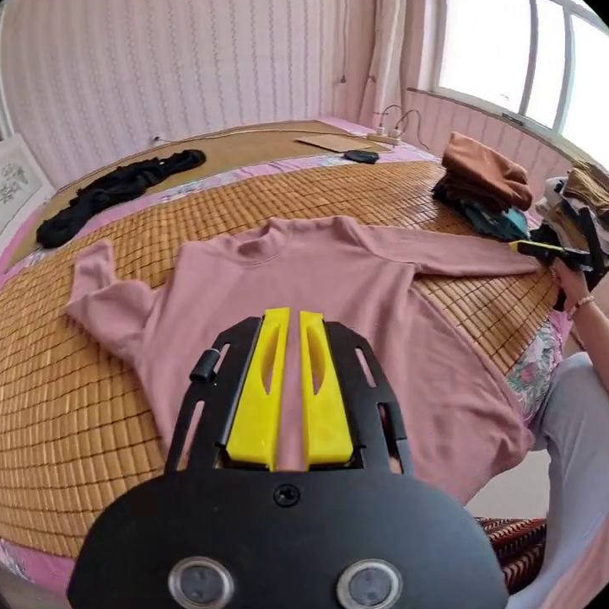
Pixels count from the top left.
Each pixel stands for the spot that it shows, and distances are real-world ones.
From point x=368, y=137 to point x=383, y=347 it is one hundred forty-nine centimetres.
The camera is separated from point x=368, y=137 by one hundred twenty-seven centimetres.
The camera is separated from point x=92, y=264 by forty-four centimetres.
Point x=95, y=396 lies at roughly twenty-eight centimetres from the camera.
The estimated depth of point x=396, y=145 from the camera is one hundred twenty-two centimetres.
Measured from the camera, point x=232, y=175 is eighty centimetres away.
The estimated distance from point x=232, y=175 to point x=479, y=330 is ninety-one centimetres.
